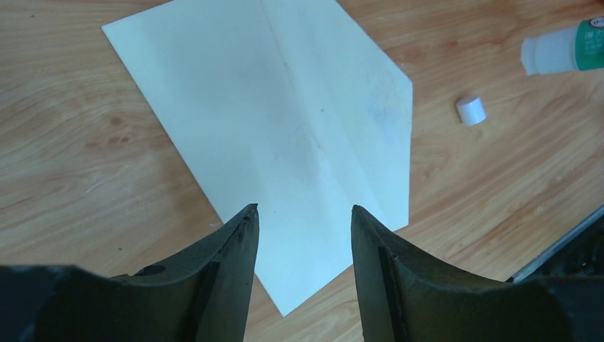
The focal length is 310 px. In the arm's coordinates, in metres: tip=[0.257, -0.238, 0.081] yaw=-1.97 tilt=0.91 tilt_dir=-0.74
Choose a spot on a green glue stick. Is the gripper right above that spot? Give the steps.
Green glue stick: pixel (567, 50)
Going straight down, the gripper lands at: (263, 194)
Offset right in the picture ≈ 0.085 m
Offset up in the picture ≈ 0.069 m
Picture right, in the arm's axes = (cos(yaw), sin(yaw)) = (cos(-1.97), sin(-1.97)) = (-0.389, -0.921)
Picture up, in the arm's axes = (-sin(yaw), cos(yaw)) = (0.921, -0.389)
Move = offset right × picture right + offset up × picture up = 0.085 × (-0.389, -0.921) + 0.069 × (0.921, -0.389) = (0.030, -0.105) m
New position = tip + move = (0.257, -0.238) + (0.030, -0.105) = (0.287, -0.343) m
Distance to move = √(0.030² + (-0.105)²) = 0.109 m
Lined up (within 0.02 m)? 0.109 ≥ 0.02, so no
